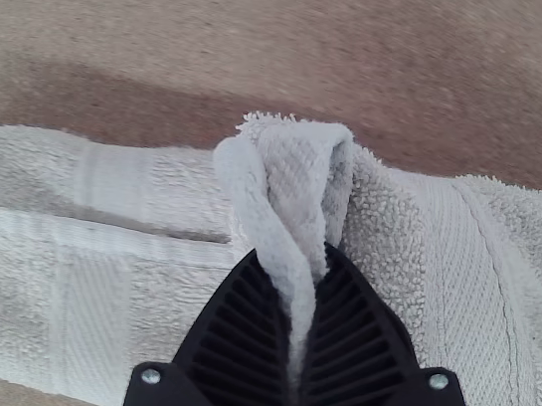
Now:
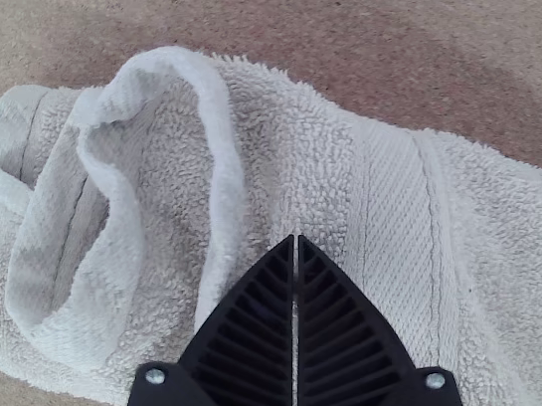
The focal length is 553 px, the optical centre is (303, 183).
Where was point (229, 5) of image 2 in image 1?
[120, 40]
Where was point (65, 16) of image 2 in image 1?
out of view
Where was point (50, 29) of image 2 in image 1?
out of view
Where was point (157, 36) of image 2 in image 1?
[64, 73]
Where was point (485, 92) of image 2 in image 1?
[363, 97]
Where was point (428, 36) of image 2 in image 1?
[302, 48]
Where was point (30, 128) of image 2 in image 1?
out of view
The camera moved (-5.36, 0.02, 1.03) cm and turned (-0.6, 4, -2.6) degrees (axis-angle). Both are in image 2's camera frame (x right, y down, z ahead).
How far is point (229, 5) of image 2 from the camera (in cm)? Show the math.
Match in image 1: (120, 40)
Lens distortion: too large to triangulate
Depth by eye: about 17.2 cm
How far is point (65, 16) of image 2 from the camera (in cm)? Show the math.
Match in image 1: out of view, so can't triangulate
Depth by eye: about 16.8 cm
